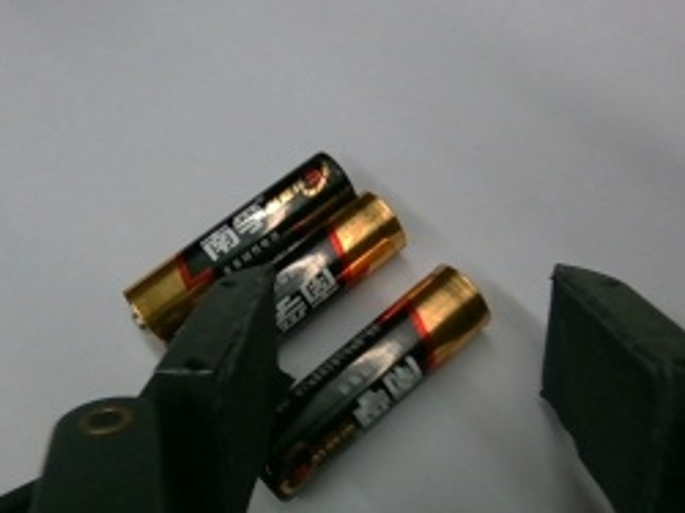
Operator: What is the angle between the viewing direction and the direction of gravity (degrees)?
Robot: 31
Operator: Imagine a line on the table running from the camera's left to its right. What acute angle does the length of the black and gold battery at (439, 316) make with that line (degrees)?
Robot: 39
